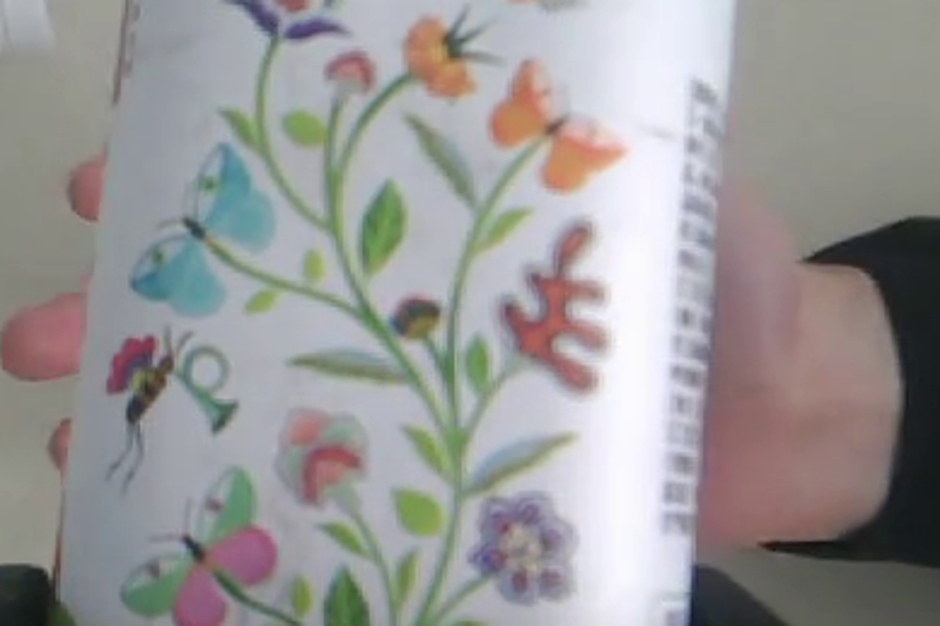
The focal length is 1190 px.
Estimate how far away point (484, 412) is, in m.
0.090
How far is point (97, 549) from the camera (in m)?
0.095
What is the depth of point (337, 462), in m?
0.089
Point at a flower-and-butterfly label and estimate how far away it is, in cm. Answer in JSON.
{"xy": [399, 397], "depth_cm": 9.0}
